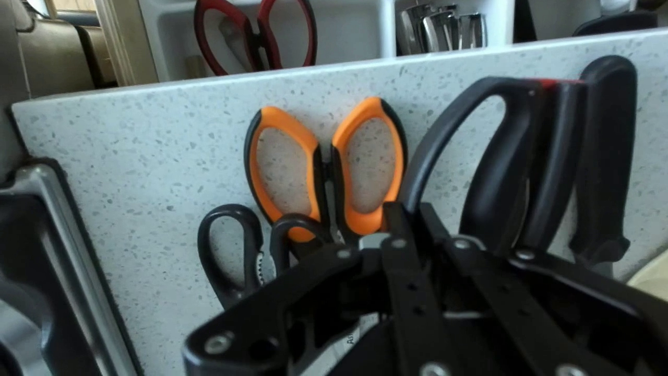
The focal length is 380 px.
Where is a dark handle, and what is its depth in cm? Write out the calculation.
Pixel: (599, 243)
Edge pixels: (598, 262), (609, 56)
Size in the image = √((609 − 598)² + (262 − 56)²) = 206 px
Physical size ≈ 12.8 cm
Distance from the camera = focal length × physical size / size in the image = 380 × 12.8 / 206 = 23.6 cm
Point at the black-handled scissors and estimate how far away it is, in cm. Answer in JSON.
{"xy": [230, 293], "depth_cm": 24.1}
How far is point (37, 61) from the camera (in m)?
0.230
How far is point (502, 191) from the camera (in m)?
0.168
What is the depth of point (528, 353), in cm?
7.5
